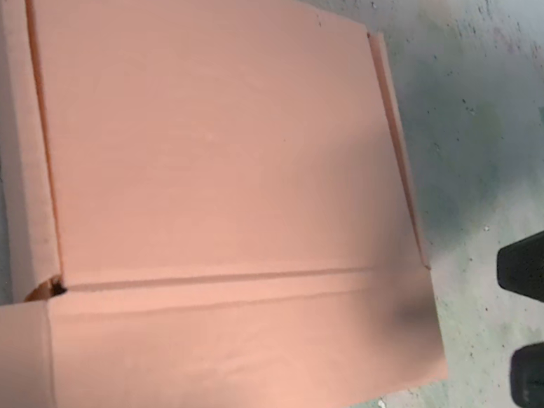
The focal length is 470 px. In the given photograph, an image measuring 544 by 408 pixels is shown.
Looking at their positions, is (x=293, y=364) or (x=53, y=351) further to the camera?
(x=293, y=364)

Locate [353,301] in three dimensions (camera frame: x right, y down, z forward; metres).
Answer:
(0.027, 0.032, 0.164)

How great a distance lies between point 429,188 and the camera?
29.8 centimetres

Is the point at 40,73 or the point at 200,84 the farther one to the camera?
the point at 200,84

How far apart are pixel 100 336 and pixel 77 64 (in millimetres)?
68

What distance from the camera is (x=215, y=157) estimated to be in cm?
14.6

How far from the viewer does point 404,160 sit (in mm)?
209

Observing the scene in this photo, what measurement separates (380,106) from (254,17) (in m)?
0.066

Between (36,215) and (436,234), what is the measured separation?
0.773ft

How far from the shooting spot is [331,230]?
16.8 cm

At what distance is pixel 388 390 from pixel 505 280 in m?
0.063

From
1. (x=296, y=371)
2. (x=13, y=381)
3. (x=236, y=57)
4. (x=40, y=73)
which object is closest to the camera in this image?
(x=13, y=381)

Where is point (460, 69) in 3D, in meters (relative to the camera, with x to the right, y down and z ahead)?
(0.130, -0.085, 0.365)

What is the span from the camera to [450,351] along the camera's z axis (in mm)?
264

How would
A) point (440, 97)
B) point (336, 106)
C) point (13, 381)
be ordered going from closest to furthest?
point (13, 381), point (336, 106), point (440, 97)

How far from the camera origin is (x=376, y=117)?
0.678 ft

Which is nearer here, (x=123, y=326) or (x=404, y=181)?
(x=123, y=326)

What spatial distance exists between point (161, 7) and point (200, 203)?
6.1 centimetres

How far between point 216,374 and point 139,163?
0.058m

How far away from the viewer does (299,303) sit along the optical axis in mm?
148

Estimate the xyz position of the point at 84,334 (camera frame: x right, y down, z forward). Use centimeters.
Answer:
(-4.4, 2.9, 10.3)

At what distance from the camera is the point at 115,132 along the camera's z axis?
126mm

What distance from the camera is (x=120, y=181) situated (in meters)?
0.122
